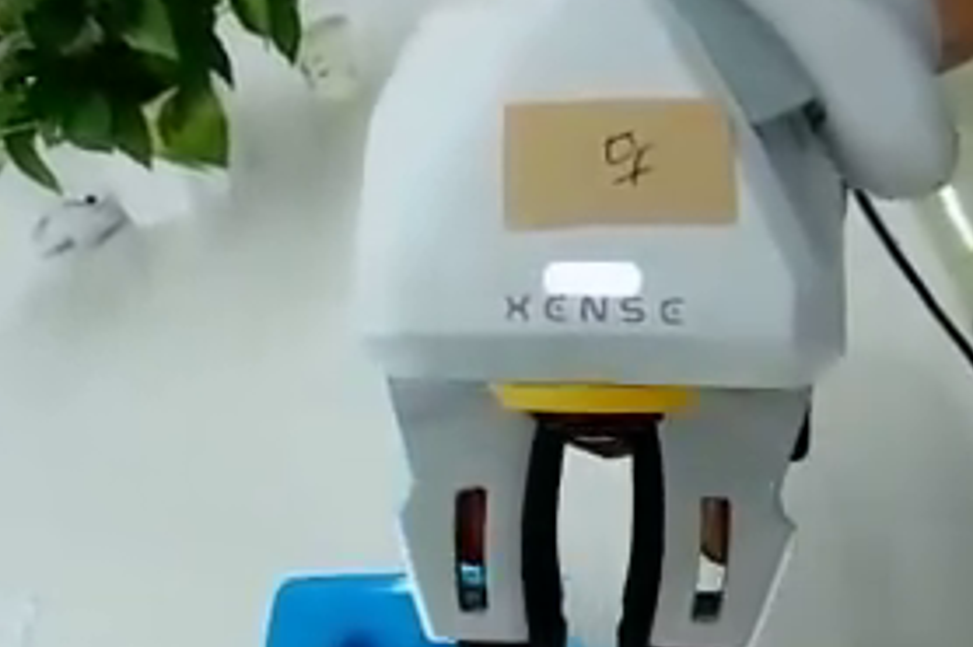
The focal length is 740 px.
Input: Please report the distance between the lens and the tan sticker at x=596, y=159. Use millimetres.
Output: 77 millimetres
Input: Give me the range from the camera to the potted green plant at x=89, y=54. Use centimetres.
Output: 41 centimetres
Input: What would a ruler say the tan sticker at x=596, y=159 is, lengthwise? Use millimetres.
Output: 25 millimetres
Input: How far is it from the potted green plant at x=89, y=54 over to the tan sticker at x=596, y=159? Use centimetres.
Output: 55 centimetres
